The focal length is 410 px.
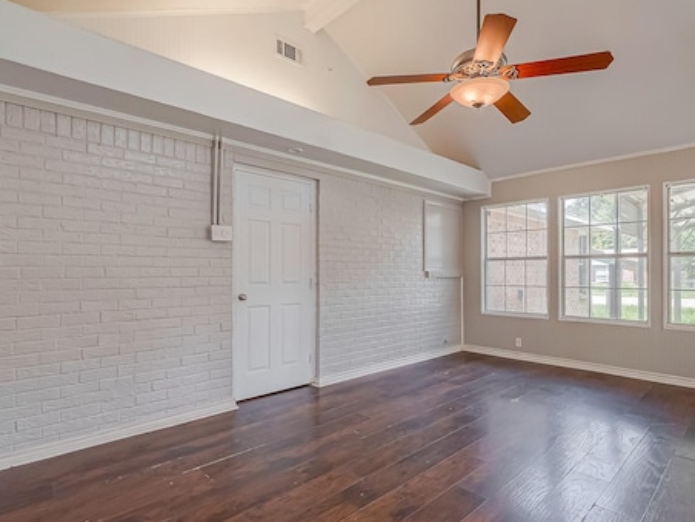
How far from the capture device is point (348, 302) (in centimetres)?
468

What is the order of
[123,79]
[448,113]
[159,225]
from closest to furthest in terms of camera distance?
[123,79] < [159,225] < [448,113]

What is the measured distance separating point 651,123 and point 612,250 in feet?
4.79

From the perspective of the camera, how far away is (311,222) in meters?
4.42

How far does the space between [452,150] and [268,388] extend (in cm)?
381

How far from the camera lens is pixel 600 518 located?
6.50 feet

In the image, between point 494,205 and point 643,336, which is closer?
point 643,336

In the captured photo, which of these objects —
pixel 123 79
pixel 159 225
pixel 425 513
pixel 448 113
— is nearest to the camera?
pixel 425 513

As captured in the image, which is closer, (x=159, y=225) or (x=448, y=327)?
(x=159, y=225)

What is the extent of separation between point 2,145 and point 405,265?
13.3ft

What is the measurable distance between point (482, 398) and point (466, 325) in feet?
7.87

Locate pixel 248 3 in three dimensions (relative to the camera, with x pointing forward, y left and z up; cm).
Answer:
(359, 84, 220)

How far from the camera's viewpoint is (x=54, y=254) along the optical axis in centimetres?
281

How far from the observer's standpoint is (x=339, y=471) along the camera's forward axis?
2.49 metres

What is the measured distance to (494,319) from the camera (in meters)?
5.89

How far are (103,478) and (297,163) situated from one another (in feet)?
9.88

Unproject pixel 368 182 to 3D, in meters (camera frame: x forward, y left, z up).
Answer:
(4.92, -0.26, 0.93)

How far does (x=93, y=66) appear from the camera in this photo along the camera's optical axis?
2612 millimetres

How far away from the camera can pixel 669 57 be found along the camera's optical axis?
3462mm

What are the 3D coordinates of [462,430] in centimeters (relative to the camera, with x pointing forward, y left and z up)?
(312, -89, -131)

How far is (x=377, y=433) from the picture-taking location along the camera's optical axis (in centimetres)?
306

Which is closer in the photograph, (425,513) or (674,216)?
(425,513)

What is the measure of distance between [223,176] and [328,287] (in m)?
1.59
